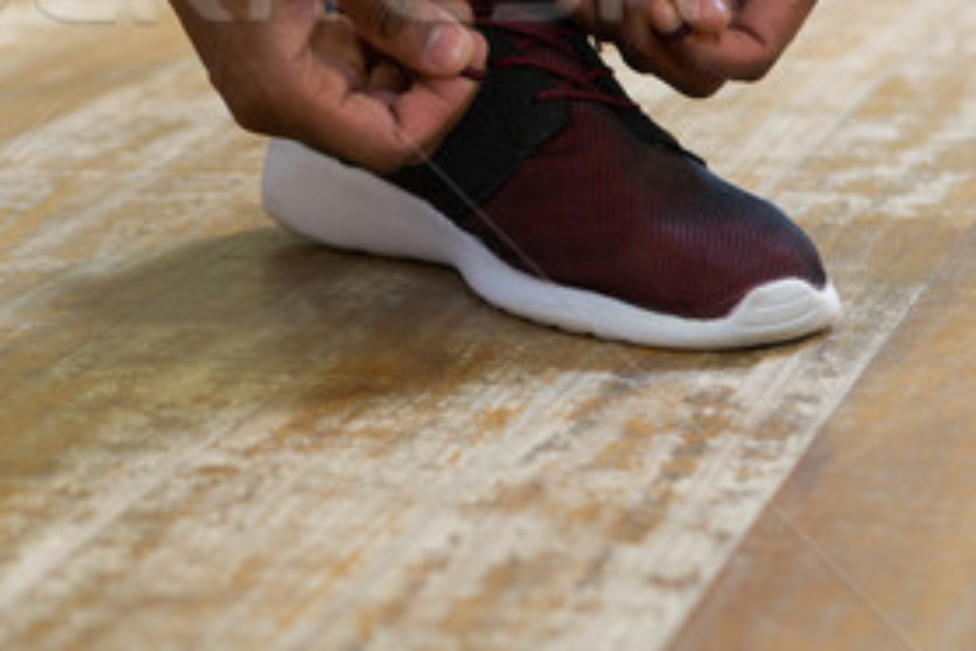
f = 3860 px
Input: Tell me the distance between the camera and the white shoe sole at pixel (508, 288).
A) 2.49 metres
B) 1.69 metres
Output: B
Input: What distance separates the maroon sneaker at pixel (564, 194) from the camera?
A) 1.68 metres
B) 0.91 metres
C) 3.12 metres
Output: A
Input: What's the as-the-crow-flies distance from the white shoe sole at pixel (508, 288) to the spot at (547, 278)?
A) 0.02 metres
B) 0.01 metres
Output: A
